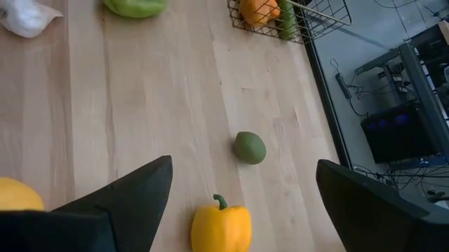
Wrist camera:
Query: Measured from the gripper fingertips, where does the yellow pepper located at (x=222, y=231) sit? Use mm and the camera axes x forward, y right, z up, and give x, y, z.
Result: (163, -16, -107)
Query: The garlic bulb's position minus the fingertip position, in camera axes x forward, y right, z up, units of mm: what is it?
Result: (148, -238, 145)
